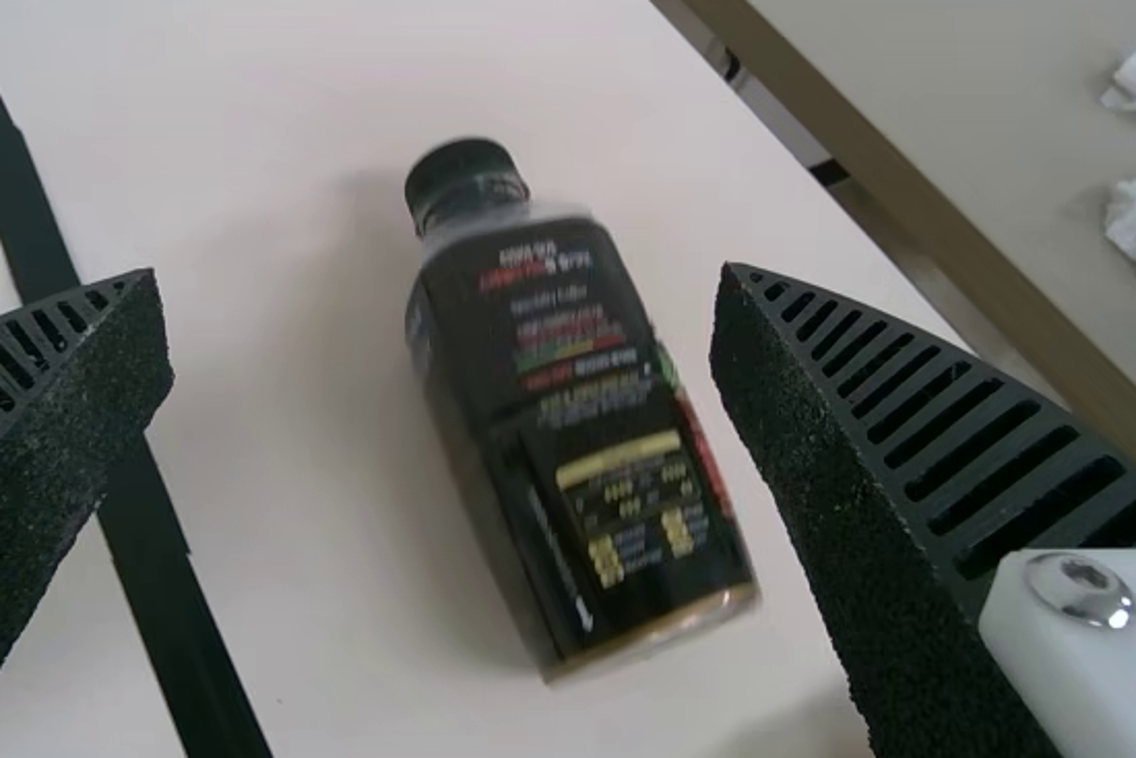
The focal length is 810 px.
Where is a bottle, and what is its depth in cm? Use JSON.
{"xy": [581, 461], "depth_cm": 20.1}
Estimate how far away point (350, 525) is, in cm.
24.4
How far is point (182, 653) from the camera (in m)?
0.217
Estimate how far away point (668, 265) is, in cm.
32.0
